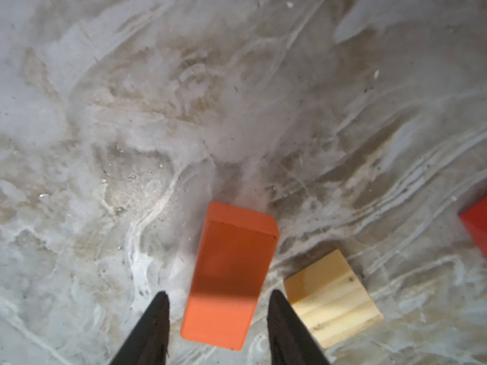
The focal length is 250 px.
Which side of the frame should the arm head for if it wants to avoid the tan cube @ (330, 299): left or right?
left
If I put my fingers on the right side of the orange oblong block @ (240, 232), from the camera's view, are they between the orange oblong block @ (240, 232) and the tan cube @ (330, 299)?
yes
